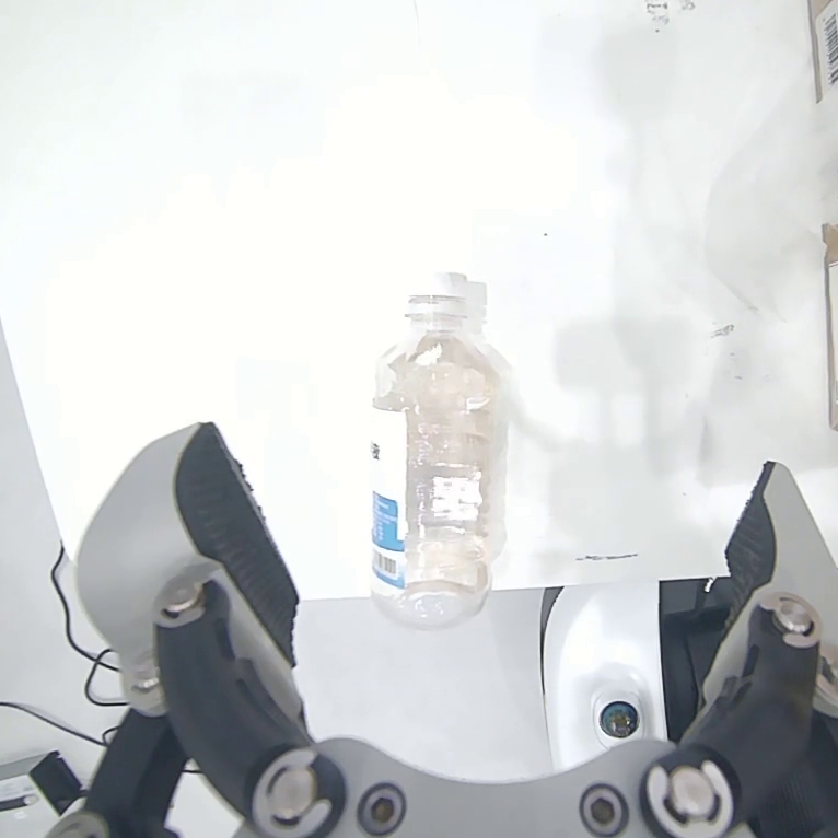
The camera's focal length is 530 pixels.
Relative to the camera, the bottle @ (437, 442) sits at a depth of 27 cm.
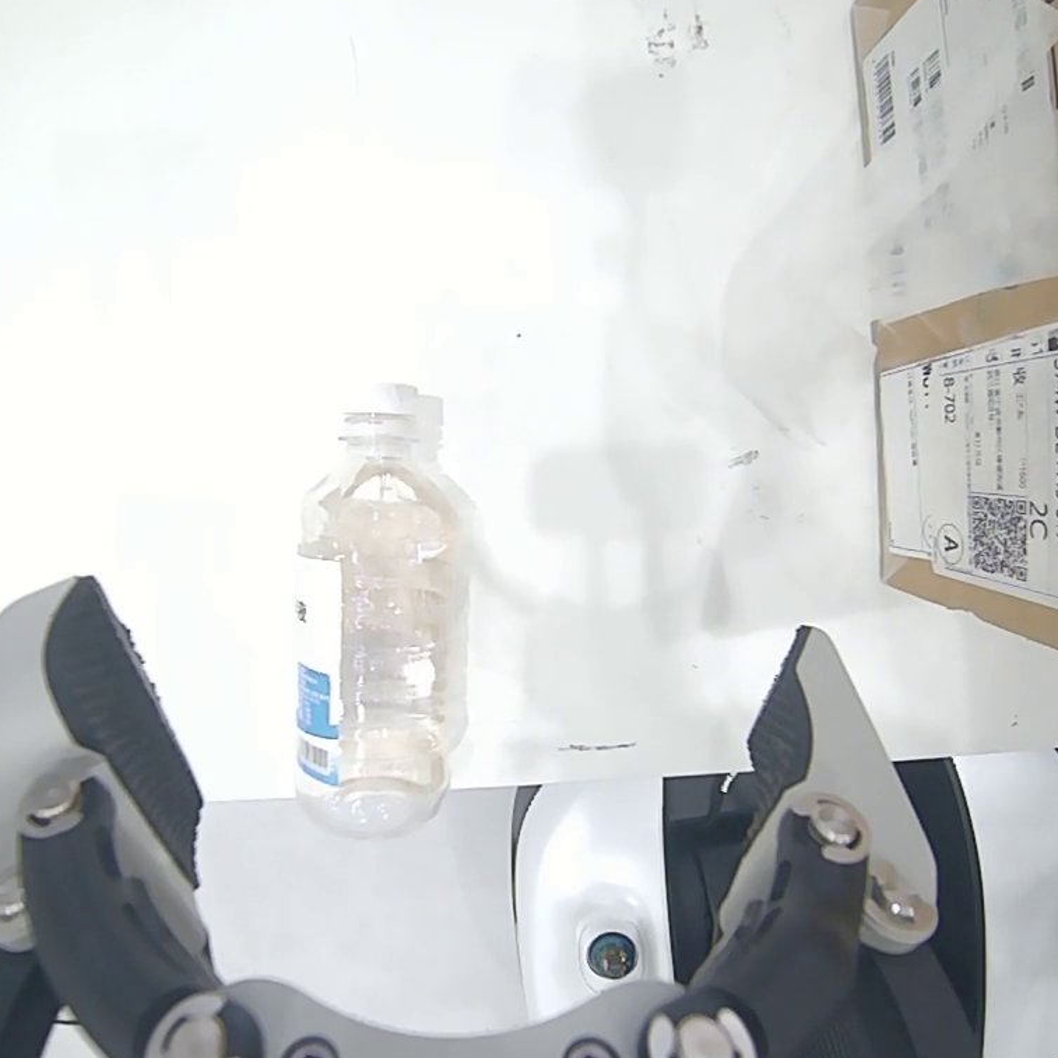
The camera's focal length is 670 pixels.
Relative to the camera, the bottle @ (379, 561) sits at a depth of 27 cm.
